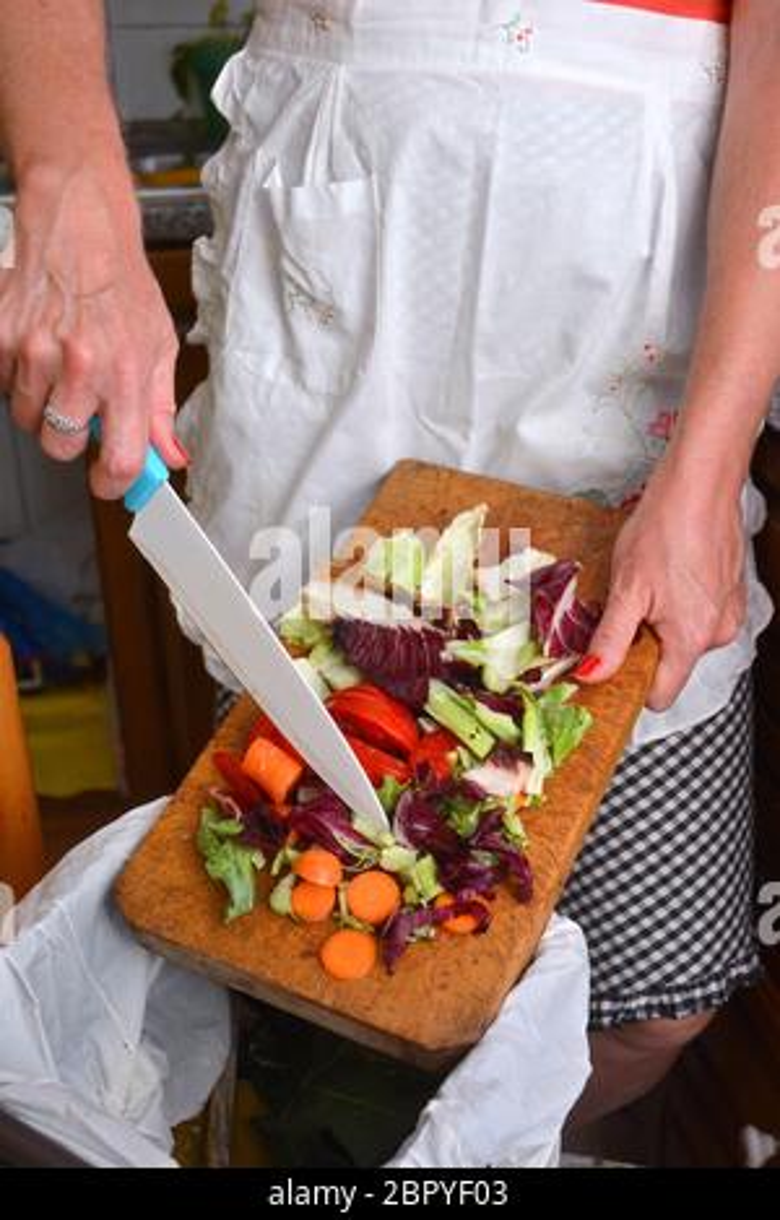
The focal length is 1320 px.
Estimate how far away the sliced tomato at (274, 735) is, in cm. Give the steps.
Opposite edges: (249, 739), (304, 760)
Real size ≈ 3.9 cm
Size in pixels = √((304 - 249)² + (760 - 739)²) = 59 px
Depth = focal length · real size / size in pixels = 1320 · 3.9 / 59 = 87.3 cm
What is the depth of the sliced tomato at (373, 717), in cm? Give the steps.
Opposite edges: (330, 698), (419, 738)
Real size ≈ 6.4 cm
Size in pixels = √((419 - 330)² + (738 - 698)²) = 98 px
Depth = focal length · real size / size in pixels = 1320 · 6.4 / 98 = 86.2 cm
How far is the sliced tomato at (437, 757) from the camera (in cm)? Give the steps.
Opposite edges: (434, 729), (434, 778)
Real size ≈ 3.2 cm
Size in pixels = 778 - 729 = 49 px
Depth = focal length · real size / size in pixels = 1320 · 3.2 / 49 = 86.2 cm
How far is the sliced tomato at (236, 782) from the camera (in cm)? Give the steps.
Opposite edges: (218, 752), (254, 806)
Real size ≈ 4.2 cm
Size in pixels = √((254 - 218)² + (806 - 752)²) = 65 px
Depth = focal length · real size / size in pixels = 1320 · 4.2 / 65 = 85.3 cm
